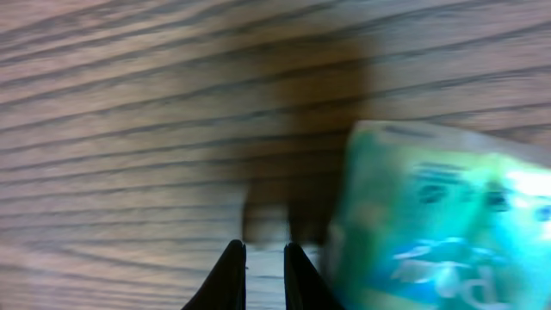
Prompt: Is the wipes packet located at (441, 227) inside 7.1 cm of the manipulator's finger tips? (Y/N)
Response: Y

